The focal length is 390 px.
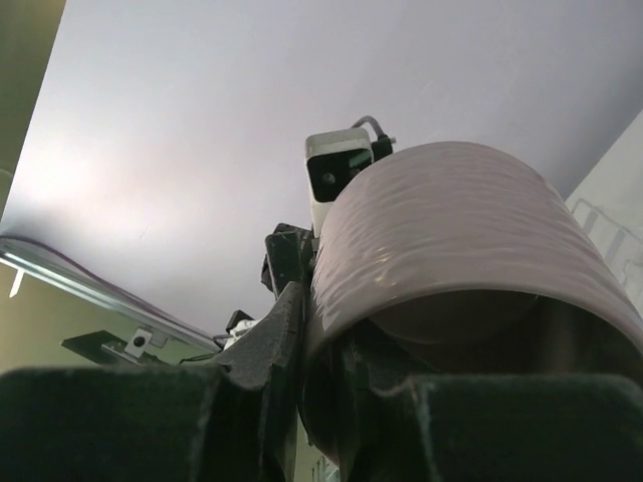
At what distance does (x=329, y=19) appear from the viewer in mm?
664

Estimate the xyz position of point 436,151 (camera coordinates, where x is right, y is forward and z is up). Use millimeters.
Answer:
(38, 133, 31)

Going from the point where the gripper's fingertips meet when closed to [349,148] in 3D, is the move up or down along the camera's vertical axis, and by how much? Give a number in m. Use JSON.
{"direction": "up", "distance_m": 0.074}

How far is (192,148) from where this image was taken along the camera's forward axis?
742 millimetres

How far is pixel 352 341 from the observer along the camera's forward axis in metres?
0.089

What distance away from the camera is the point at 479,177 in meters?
0.118

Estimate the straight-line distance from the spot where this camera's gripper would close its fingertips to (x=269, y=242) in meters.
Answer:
0.101

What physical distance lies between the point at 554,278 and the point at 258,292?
31.90 inches

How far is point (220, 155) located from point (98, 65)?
0.254 m

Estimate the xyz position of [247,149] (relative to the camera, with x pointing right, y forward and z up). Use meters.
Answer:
(-0.146, 0.745, 0.174)

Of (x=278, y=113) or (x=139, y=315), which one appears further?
(x=139, y=315)

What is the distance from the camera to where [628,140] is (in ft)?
2.180

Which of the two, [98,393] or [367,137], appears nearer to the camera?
[98,393]

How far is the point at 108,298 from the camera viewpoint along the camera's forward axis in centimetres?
83.5

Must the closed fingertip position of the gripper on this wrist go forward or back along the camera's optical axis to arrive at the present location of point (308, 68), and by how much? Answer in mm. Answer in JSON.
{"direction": "forward", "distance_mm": 544}

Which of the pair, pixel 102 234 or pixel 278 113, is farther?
pixel 102 234

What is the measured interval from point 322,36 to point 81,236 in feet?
2.040

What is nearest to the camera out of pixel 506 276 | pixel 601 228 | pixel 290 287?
pixel 506 276

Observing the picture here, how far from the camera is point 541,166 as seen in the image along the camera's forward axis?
766 millimetres

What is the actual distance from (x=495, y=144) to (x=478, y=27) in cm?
20.8

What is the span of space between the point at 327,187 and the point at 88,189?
27.44 inches

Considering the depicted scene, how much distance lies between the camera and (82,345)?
0.772m

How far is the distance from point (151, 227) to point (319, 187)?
649 mm

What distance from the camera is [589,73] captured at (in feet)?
2.310

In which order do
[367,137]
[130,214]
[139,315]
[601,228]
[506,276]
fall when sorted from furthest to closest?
[139,315], [130,214], [601,228], [367,137], [506,276]

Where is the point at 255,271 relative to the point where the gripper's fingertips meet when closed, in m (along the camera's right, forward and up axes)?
(-0.146, 0.695, -0.049)

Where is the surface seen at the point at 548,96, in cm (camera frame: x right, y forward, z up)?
(41.3, 71.8, 26.6)
